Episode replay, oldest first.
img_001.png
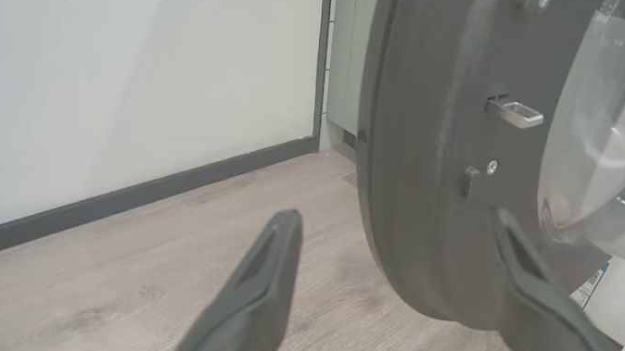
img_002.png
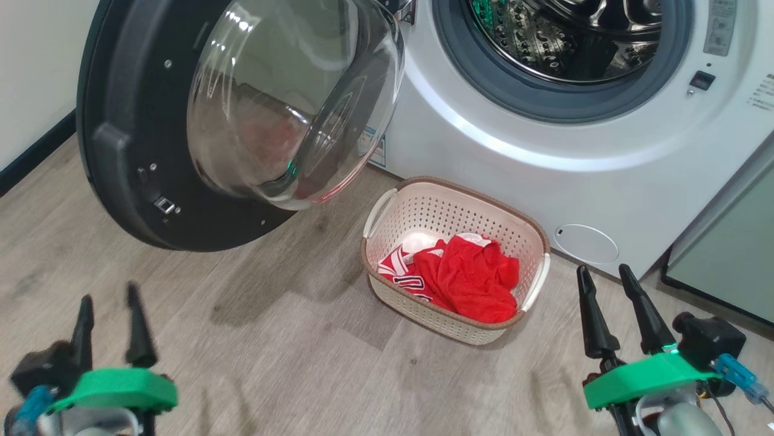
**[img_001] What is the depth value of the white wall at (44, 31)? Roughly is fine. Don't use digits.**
twenty-nine inches

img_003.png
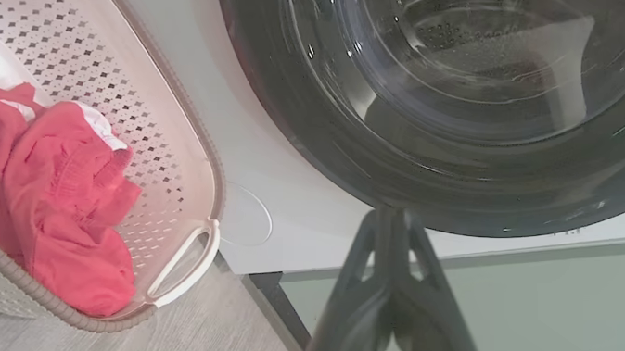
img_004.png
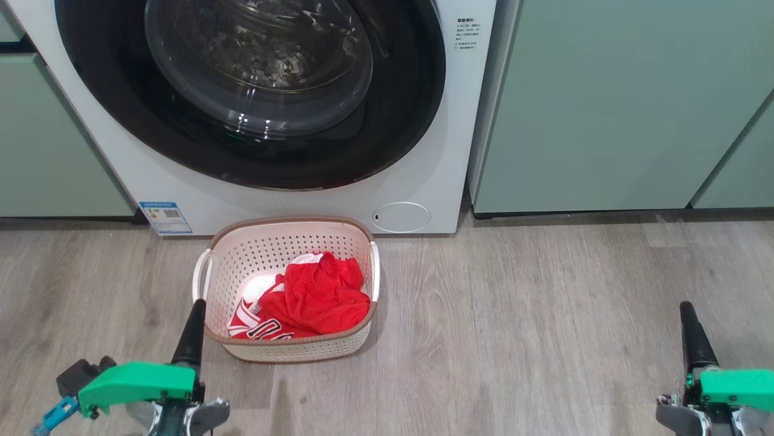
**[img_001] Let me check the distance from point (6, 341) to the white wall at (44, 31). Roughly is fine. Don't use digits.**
seventeen inches

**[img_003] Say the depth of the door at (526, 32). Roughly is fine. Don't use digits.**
seventeen inches

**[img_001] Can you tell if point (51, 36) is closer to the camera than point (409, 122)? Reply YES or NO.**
NO

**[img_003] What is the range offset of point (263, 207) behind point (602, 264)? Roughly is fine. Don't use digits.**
five inches

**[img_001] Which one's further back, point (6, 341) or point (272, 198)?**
point (272, 198)

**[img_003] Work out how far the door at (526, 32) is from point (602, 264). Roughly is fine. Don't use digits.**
twelve inches

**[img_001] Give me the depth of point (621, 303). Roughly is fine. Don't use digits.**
twenty-four inches

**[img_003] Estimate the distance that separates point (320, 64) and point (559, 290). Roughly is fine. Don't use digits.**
seventeen inches

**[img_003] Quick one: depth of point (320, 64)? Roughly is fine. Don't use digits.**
eighteen inches

